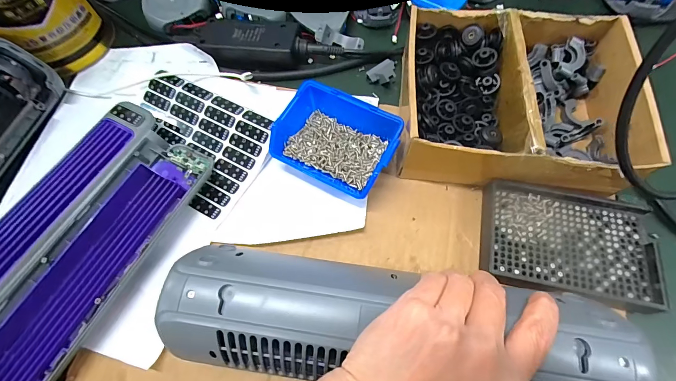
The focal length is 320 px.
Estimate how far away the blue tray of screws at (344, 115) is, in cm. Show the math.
Edge pixels: (282, 112), (388, 164)
True size ≈ 11.5 cm
Size in the image = √((388 - 282)² + (164 - 112)²) = 118 px
Depth = focal length · true size / size in the image = 320 · 11.5 / 118 = 31.2 cm
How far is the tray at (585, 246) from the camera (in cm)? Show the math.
Edge pixels: (481, 225), (662, 265)
True size ≈ 16.1 cm
Size in the image = √((662 - 481)² + (265 - 225)²) = 185 px
Depth = focal length · true size / size in the image = 320 · 16.1 / 185 = 27.8 cm
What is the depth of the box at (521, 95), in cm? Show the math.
Edge pixels: (400, 94), (659, 109)
True size ≈ 25.3 cm
Size in the image = √((659 - 400)² + (109 - 94)²) = 259 px
Depth = focal length · true size / size in the image = 320 · 25.3 / 259 = 31.3 cm
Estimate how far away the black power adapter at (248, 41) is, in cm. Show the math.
Edge pixels: (171, 39), (299, 46)
True size ≈ 15.2 cm
Size in the image = √((299 - 171)² + (46 - 39)²) = 128 px
Depth = focal length · true size / size in the image = 320 · 15.2 / 128 = 38.0 cm
